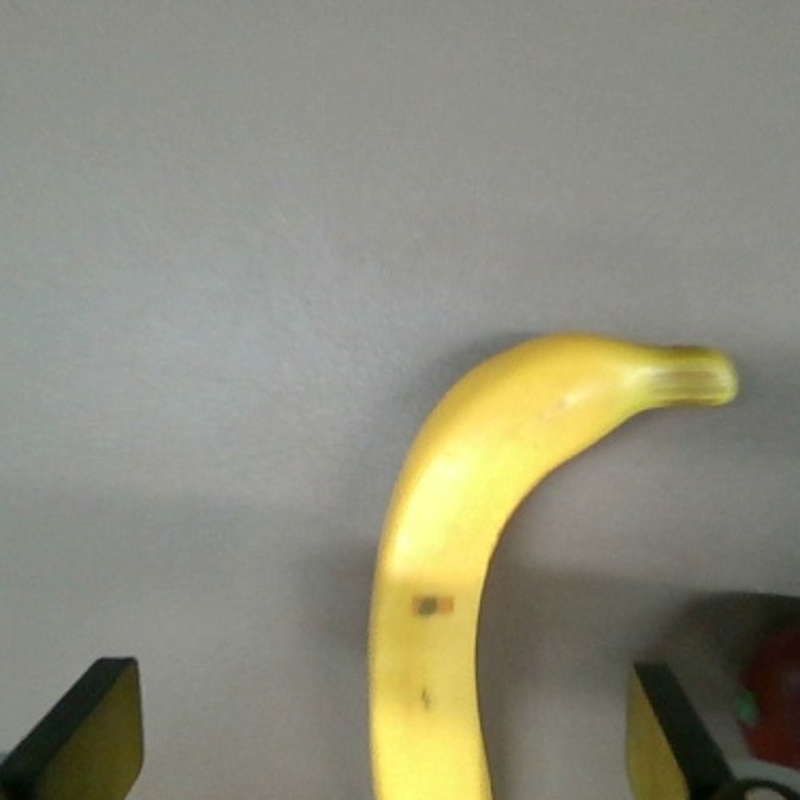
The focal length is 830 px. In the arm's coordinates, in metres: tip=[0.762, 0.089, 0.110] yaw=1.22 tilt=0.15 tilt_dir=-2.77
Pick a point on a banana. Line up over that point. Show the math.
Banana: pixel (440, 598)
Spot straight below the gripper: (425, 617)
Offset right in the image ≈ 0.005 m
Offset up in the image ≈ 0.005 m
Image right, in the arm's axes = (cos(yaw), sin(yaw)) = (cos(1.22), sin(1.22)) = (0.344, 0.939)
Image up, in the arm's axes = (-sin(yaw), cos(yaw)) = (-0.939, 0.344)
Move = offset right × image right + offset up × image up = 0.005 × (0.344, 0.939) + 0.005 × (-0.939, 0.344) = (-0.003, 0.006) m
Goal = tip + move = (0.762, 0.089) + (-0.003, 0.006) = (0.759, 0.095) m
Length of the move = √((-0.003)² + 0.006²) = 0.007 m
Lined up before moving (within 0.02 m)? 0.007 < 0.02, so yes
